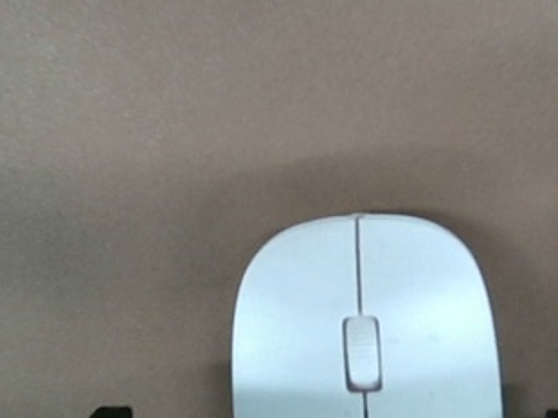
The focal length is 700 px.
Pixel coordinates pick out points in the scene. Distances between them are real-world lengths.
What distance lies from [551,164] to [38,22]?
0.386 ft

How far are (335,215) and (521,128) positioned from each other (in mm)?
45

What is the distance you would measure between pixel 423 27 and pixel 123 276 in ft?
0.292

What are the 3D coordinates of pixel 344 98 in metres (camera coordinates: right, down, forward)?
(0.015, -0.024, 0.152)

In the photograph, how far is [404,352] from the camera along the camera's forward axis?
138 millimetres

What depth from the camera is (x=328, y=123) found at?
15.4cm

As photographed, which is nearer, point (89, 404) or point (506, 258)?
point (506, 258)

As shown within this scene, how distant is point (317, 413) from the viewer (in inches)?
5.58

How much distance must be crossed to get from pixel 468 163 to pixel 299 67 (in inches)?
1.68

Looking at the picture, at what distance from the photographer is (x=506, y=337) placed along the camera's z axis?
15.5 cm

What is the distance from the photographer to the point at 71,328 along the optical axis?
174 mm

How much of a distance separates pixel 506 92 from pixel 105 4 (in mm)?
90

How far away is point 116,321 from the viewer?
172 millimetres

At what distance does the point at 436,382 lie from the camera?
0.136 metres

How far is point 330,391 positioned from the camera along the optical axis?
0.141 m

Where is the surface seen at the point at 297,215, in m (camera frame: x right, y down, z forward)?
(0.005, 0.001, 0.159)

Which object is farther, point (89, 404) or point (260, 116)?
point (89, 404)

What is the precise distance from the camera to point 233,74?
15.6 cm

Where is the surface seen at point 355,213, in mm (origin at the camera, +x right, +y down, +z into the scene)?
(17, 1, 153)

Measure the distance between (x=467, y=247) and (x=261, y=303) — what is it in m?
0.044
